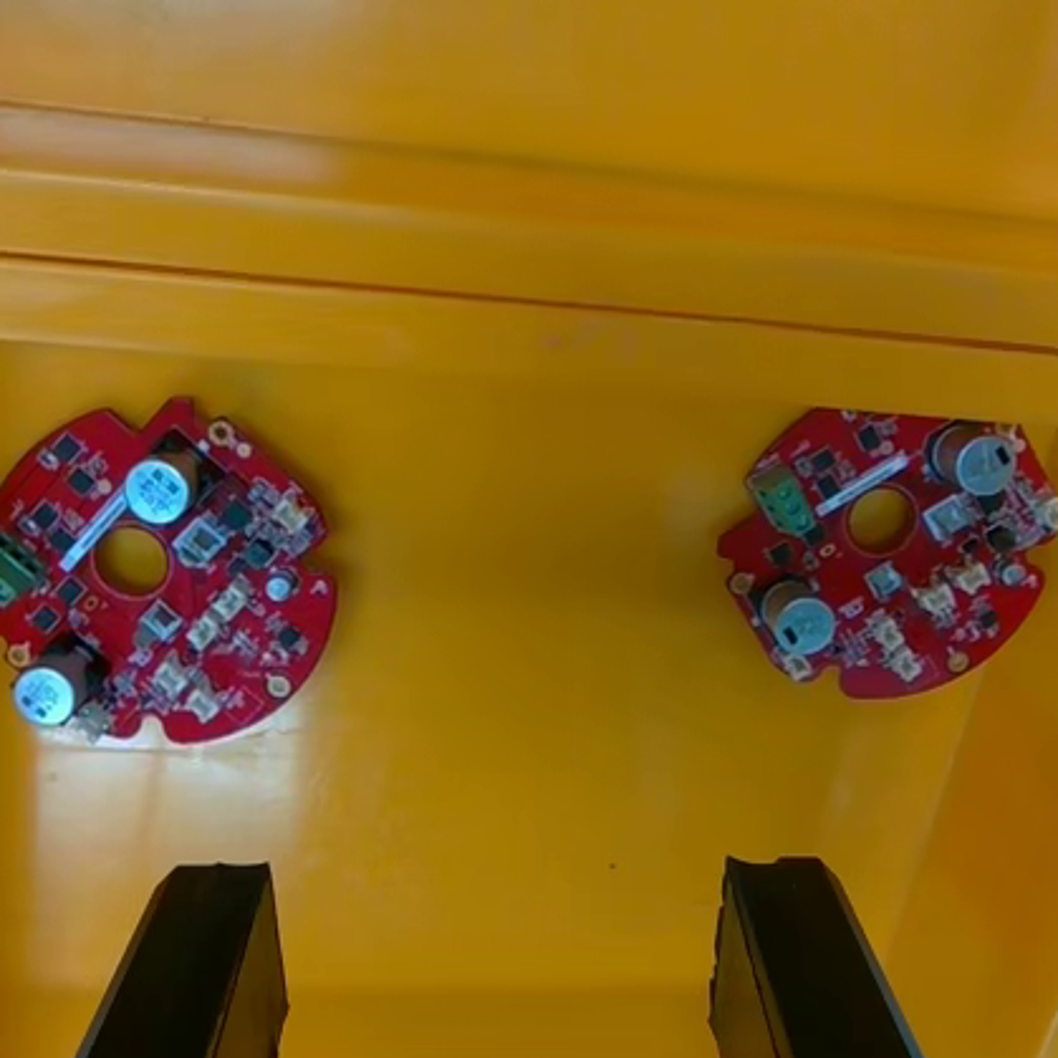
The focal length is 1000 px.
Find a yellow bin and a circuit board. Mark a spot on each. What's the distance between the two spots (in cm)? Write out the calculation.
Yellow bin: pixel (516, 114), depth ≈ 23.4 cm
Circuit board: pixel (960, 569), depth ≈ 27.5 cm
Difference across the image ≈ 16.8 cm
Depth difference = 27.5 - 23.4 = 4.1 cm
Total distance = √(difference across the image² + depth difference²) = √(16.8² + 4.1²) = 17.3 cm
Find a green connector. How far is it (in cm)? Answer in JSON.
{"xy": [1, 569], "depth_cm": 24.3}
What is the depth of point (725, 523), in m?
0.28
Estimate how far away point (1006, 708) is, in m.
0.29
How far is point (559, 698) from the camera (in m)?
0.29
